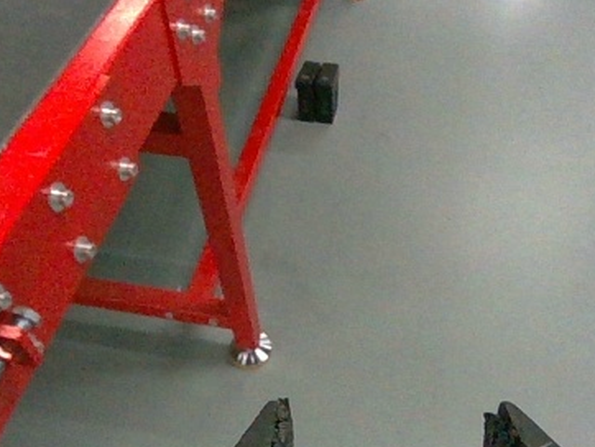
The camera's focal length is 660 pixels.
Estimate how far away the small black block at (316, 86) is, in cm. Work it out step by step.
Real size ≈ 14.9 cm
Edge pixels: (315, 122), (317, 62)
Apparent size = √((317 - 315)² + (122 - 62)²) = 60 px
Distance from the camera = focal length × real size / apparent size = 660 × 14.9 / 60 = 163.9 cm
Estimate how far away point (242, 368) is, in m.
1.23
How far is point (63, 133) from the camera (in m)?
0.44
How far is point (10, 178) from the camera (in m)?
0.41
